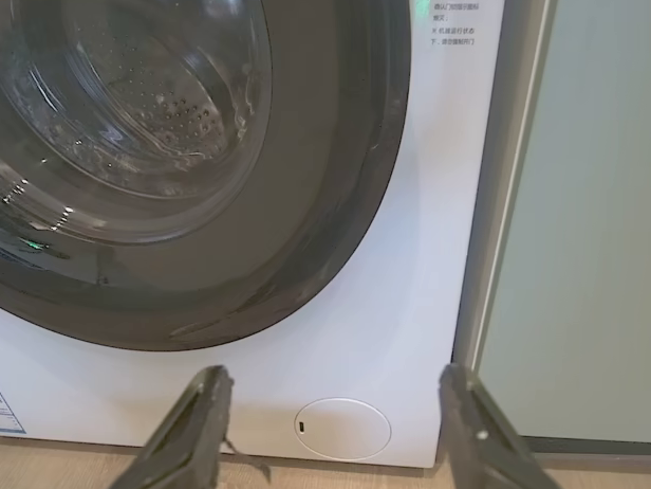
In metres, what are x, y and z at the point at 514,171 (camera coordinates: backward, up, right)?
(-0.427, 0.058, 0.152)

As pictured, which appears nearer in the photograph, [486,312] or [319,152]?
[319,152]

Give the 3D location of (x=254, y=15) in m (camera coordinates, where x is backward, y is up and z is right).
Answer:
(-0.368, 0.154, -0.048)

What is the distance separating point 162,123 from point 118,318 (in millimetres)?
180

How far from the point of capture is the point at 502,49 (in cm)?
38.4

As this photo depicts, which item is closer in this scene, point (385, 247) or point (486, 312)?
point (385, 247)

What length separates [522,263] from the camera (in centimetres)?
46.7

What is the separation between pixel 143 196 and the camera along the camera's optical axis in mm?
471

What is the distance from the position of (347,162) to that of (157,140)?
17.6 centimetres

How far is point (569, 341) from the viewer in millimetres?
507

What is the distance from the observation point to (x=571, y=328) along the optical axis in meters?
0.50

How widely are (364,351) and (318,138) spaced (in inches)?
9.19

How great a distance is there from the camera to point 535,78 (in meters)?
0.39

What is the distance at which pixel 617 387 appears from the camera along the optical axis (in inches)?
20.95

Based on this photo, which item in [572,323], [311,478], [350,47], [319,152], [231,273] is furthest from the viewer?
[311,478]

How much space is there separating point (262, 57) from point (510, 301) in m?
0.31

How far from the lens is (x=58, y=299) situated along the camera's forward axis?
1.572ft

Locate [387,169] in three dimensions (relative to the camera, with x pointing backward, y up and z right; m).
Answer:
(-0.371, 0.051, 0.043)

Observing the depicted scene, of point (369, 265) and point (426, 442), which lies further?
point (426, 442)

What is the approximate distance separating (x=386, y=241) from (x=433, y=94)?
126 mm

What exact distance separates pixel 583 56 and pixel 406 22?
0.474ft

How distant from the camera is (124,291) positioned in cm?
47.2

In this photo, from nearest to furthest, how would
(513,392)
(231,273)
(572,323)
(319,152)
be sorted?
(319,152) < (231,273) < (572,323) < (513,392)
